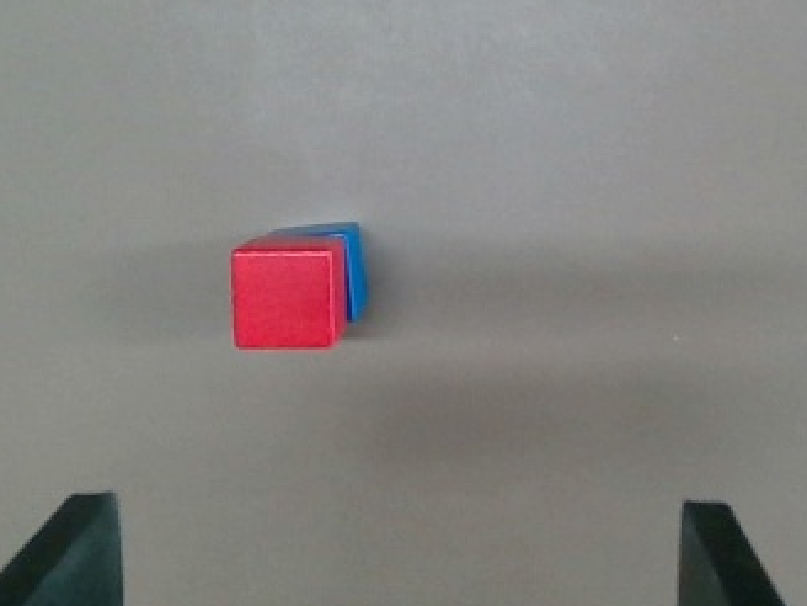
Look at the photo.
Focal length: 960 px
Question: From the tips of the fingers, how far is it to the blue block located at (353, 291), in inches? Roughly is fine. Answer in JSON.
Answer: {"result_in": 14}

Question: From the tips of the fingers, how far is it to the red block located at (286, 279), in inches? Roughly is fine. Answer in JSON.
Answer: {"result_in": 12}

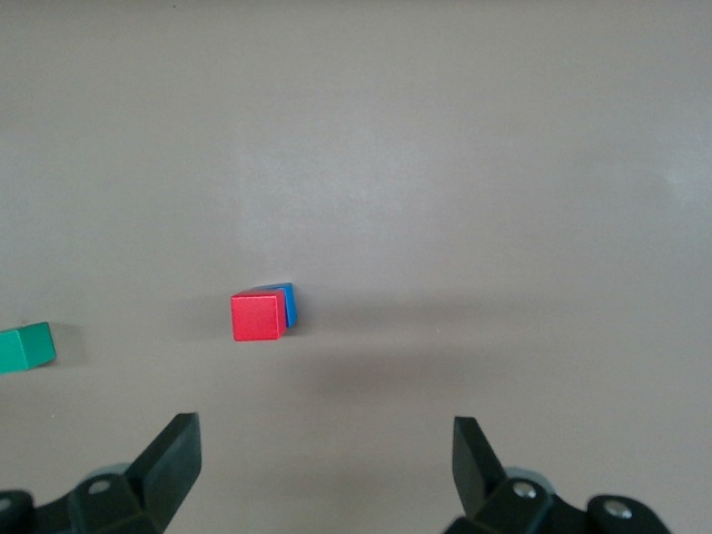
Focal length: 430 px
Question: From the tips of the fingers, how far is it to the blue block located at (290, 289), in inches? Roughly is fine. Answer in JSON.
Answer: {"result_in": 15}

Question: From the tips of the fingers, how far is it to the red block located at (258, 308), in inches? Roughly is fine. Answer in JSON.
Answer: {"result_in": 12}

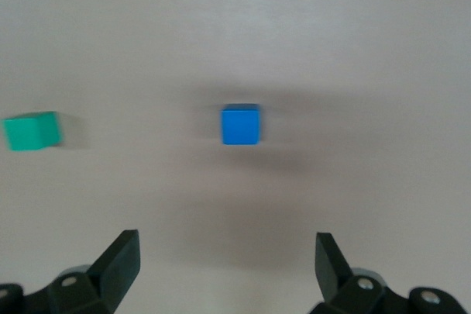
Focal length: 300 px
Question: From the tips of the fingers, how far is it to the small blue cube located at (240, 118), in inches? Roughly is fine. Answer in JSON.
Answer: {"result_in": 10}

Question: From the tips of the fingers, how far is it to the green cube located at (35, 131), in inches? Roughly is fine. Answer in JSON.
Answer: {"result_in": 16}

